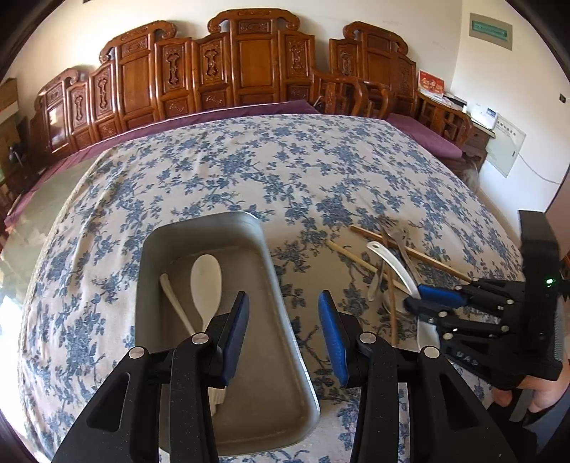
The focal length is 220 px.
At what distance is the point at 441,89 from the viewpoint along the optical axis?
1.055 m

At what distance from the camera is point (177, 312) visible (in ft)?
0.605

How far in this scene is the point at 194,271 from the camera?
0.666 ft

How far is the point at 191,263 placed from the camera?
9.15 inches

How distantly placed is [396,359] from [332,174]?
34.1 centimetres

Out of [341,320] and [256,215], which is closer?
[341,320]

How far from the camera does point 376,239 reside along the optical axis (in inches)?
10.43

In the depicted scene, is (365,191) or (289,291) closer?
(289,291)

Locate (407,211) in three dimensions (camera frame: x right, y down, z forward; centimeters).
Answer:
(19.8, -4.9, 31.3)

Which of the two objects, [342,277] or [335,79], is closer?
[342,277]

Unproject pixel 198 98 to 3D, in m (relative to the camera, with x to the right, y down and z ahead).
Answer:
(-0.474, -0.794, 0.948)

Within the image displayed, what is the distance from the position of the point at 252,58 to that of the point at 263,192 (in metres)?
1.096

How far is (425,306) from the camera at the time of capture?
164mm

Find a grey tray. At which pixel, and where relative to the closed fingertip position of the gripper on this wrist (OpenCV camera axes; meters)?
[153, 246], offset (-0.132, -0.031, 0.063)

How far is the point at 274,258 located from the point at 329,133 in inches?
16.19

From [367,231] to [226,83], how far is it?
1.162 metres

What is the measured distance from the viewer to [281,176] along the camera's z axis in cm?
35.1

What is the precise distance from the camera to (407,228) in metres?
0.286
